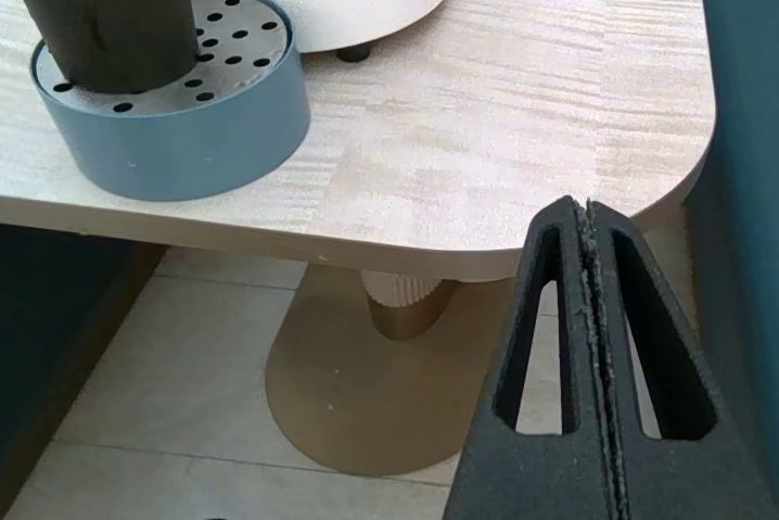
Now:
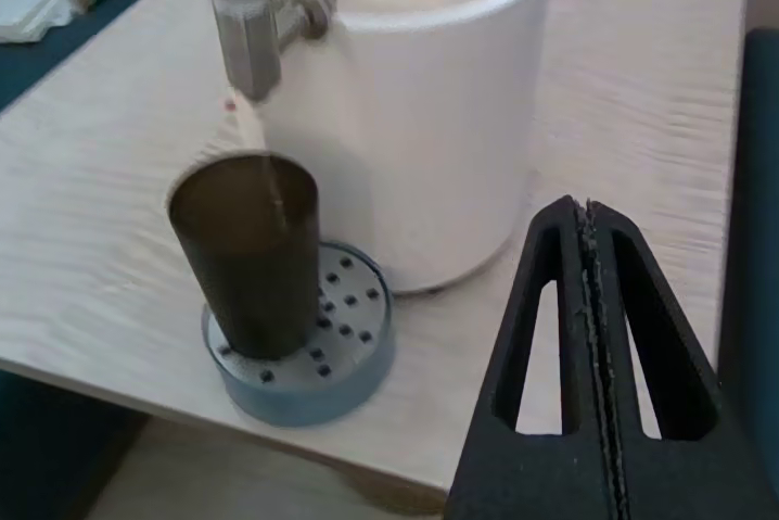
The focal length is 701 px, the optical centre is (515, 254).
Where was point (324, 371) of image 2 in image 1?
[205, 97]
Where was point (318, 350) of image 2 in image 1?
[196, 80]
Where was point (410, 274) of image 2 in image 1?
[321, 23]
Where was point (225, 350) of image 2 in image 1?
[62, 86]
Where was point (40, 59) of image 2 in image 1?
out of view
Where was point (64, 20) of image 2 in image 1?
out of view
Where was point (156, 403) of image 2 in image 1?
out of view
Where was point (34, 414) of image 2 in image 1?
out of view
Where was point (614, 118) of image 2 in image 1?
out of view
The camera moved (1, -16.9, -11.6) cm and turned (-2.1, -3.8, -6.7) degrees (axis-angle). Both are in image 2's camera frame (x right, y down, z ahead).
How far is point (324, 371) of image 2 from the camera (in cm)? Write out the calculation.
Same point in image 1: (205, 97)
Lens distortion: small
Corrected for the turn = (205, 97) rotated by (2.1, 3.8, 6.7) degrees = (278, 42)
Parallax in y = 42 - 371 = -329 px
Pixels from centre = 42 - 254 = -212 px
Depth = (focal length * move down - pixels from centre * move ahead) / parallax = (701 * (-16.9) - (-212) * (-11.6)) / (-329) = (-11846.9 - 2459.2) / (-329) = -14306.1 / (-329) = 43.5 cm
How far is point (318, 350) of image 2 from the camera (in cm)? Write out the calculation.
Same point in image 1: (196, 80)
Lens distortion: small
Corrected for the turn = (196, 80) rotated by (2.1, 3.8, 6.7) degrees = (271, 25)
Parallax in y = 25 - 350 = -325 px
Pixels from centre = 25 - 254 = -229 px
Depth = (focal length * move down - pixels from centre * move ahead) / parallax = (701 * (-16.9) - (-229) * (-11.6)) / (-325) = (-11846.9 - 2656.4) / (-325) = -14503.3 / (-325) = 44.6 cm
